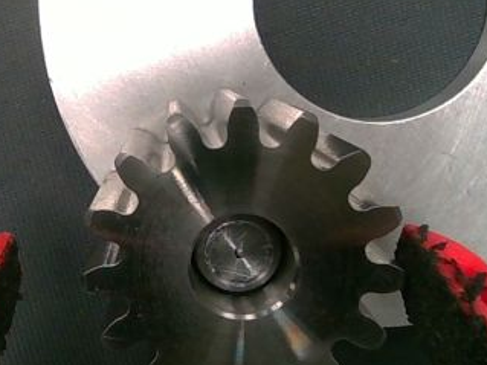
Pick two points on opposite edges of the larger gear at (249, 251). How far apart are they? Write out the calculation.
Real size: about 4.1 cm
Edge pixels: (96, 251), (365, 251)
Apparent size = 365 - 96 = 269 px
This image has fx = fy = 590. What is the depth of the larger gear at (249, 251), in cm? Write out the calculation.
Depth = focal length * real size / apparent size = 590 * 4.1 / 269 = 9.0 cm
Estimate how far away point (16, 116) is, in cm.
12.7
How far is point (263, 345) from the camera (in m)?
0.089
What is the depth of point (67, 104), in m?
0.120
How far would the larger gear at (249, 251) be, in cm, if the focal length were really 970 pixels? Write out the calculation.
Depth = focal length * real size / apparent size = 970 * 4.1 / 269 = 14.8 cm
